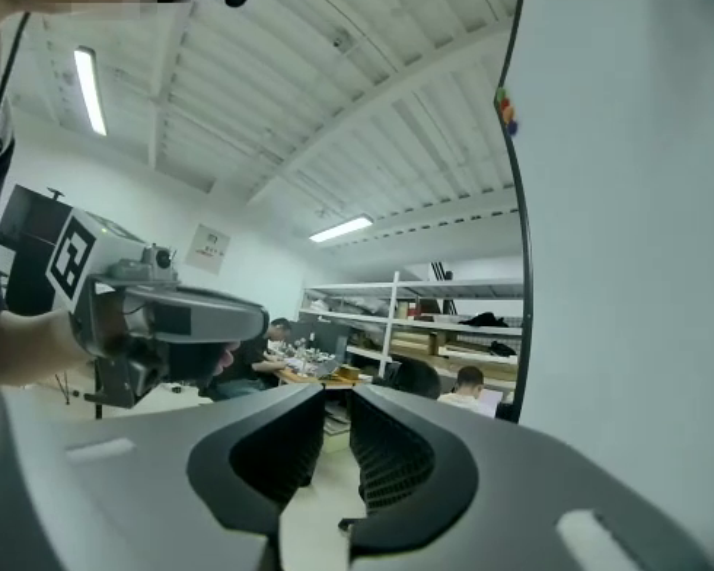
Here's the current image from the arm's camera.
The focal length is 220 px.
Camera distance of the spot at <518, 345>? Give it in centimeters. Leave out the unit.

168.6

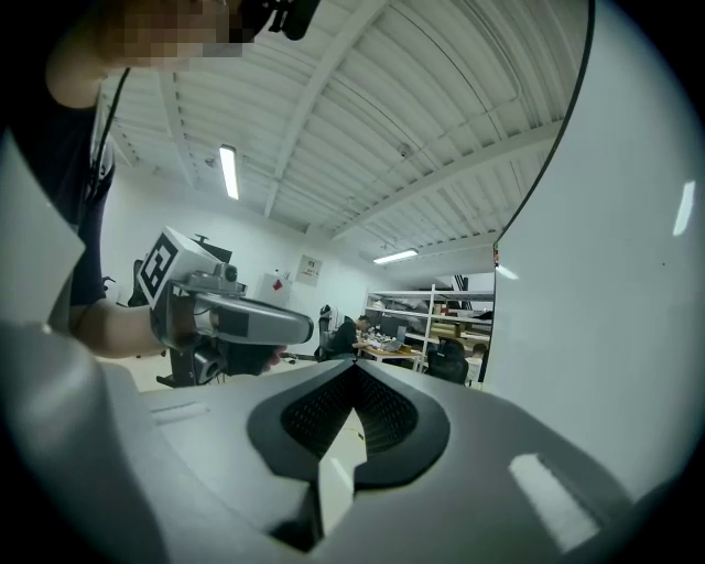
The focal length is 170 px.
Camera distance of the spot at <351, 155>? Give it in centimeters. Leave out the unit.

160.9

